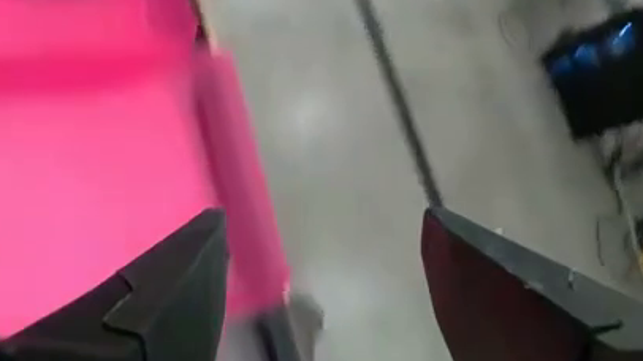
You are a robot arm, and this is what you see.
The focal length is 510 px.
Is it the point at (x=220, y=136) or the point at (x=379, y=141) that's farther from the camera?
point at (x=379, y=141)
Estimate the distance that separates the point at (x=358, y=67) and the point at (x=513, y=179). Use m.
0.78
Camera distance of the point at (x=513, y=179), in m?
2.03
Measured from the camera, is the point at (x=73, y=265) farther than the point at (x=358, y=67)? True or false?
false
